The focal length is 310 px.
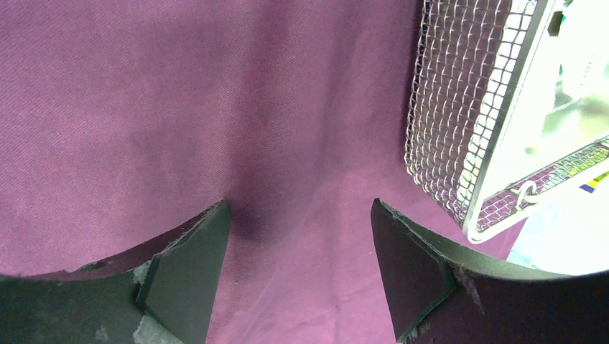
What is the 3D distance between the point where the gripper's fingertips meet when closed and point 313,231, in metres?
0.063

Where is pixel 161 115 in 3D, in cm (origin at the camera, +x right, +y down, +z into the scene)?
(-5.7, -2.3, 12.5)

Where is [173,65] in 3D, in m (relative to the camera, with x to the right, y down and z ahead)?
(-0.049, -0.041, 0.118)

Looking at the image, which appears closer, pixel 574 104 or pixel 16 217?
pixel 16 217

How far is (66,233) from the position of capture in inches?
5.14

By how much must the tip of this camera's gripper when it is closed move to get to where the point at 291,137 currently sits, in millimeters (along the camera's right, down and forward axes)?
(-4, -35, 11)

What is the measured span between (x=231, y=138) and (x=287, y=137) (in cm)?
2.9

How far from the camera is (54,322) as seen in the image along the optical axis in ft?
0.160

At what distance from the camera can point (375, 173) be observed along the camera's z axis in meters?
0.208

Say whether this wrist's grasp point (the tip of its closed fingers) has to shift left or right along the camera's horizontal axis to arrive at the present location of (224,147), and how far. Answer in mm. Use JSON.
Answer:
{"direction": "left", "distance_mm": 35}

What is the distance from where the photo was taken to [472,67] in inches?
5.31

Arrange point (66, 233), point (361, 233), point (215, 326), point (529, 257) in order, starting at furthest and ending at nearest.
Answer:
point (529, 257) > point (361, 233) > point (215, 326) > point (66, 233)

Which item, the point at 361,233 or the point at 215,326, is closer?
the point at 215,326

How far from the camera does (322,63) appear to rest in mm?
147

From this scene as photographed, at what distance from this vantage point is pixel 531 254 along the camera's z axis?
1.743 feet

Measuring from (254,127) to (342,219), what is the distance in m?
0.101

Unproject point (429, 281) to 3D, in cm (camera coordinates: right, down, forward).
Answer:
(3.4, 2.9, 8.2)

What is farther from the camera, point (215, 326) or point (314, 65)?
point (215, 326)

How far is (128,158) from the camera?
0.127 m

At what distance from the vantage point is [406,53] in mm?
169

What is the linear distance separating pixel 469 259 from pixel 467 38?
0.101m

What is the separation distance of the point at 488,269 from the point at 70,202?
148 mm

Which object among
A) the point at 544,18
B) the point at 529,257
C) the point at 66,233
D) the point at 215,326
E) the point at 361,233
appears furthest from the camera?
the point at 529,257

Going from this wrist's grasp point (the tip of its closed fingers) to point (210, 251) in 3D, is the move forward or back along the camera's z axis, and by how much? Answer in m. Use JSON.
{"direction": "back", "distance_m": 0.033}

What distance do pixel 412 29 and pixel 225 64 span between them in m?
0.101

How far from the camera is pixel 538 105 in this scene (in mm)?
212

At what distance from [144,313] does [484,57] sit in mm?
149
